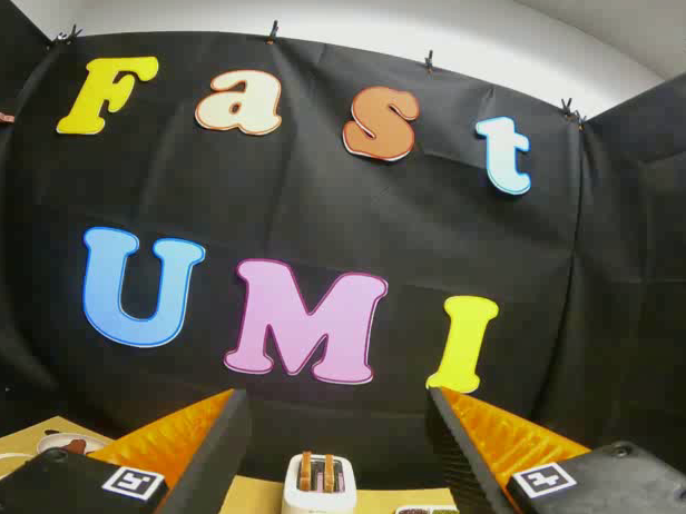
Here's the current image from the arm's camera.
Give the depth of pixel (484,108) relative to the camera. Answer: roughly 94.5 cm
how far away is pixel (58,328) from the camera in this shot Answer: roughly 70.1 cm
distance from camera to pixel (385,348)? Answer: roughly 82.2 cm
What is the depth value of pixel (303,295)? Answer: roughly 80.6 cm
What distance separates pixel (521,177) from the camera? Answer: roughly 93.0 cm
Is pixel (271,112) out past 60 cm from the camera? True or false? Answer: true
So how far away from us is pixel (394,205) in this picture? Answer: roughly 86.5 cm
